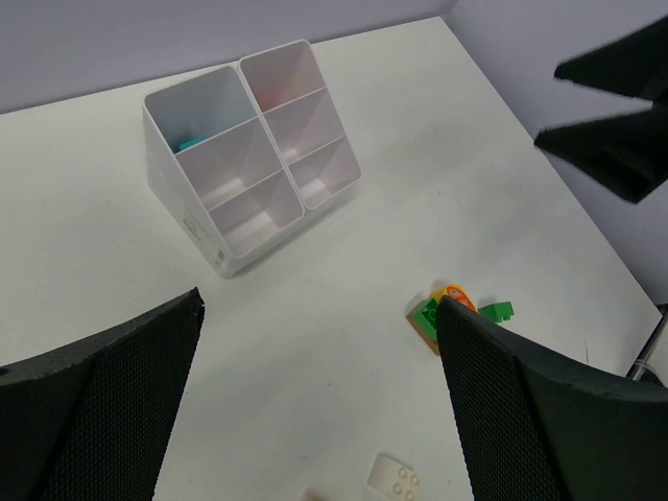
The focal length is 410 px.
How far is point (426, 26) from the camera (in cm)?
75.9
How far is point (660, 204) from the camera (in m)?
0.696
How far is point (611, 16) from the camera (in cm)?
63.2
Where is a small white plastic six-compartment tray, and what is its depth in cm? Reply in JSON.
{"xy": [248, 151], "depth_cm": 43.8}
